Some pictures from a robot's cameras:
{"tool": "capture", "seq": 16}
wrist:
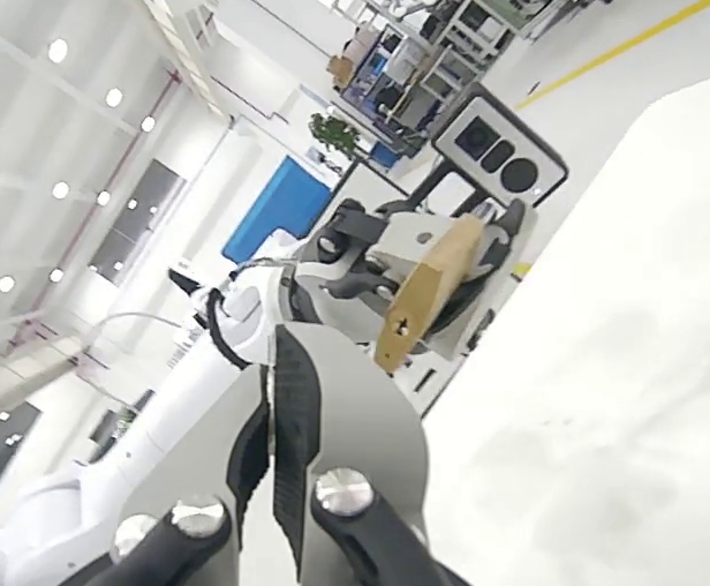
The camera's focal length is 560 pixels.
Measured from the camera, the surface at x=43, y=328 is 562 centimetres away.
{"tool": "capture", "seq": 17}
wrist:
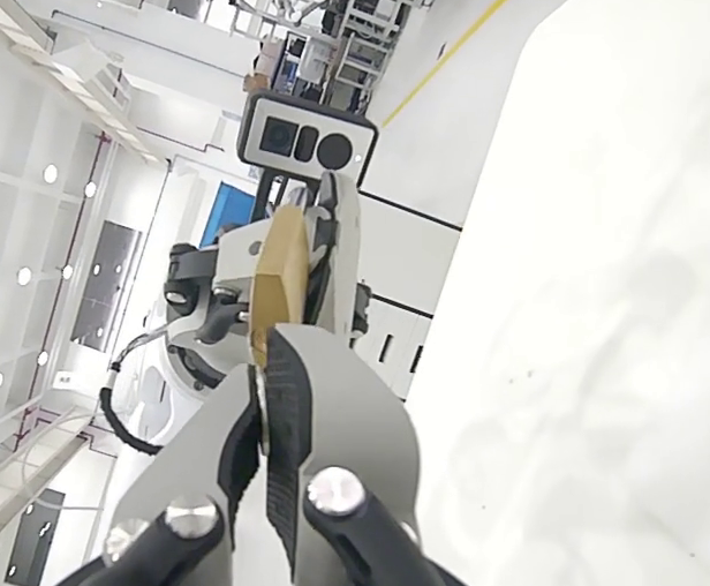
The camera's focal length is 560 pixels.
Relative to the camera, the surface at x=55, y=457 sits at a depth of 515 centimetres.
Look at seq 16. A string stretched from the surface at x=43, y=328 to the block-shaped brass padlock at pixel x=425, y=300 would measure 641 centimetres.
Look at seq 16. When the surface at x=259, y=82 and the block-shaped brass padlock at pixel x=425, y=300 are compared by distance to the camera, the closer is the block-shaped brass padlock at pixel x=425, y=300.
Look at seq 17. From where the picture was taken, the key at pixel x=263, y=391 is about 12 centimetres away.
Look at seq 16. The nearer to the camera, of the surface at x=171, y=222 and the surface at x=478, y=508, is the surface at x=478, y=508.
